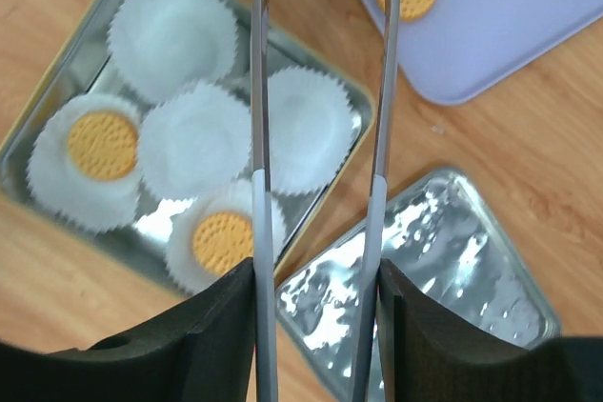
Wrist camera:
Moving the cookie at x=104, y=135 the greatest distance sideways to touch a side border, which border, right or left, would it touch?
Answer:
right
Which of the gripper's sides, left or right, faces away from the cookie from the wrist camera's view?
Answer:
right
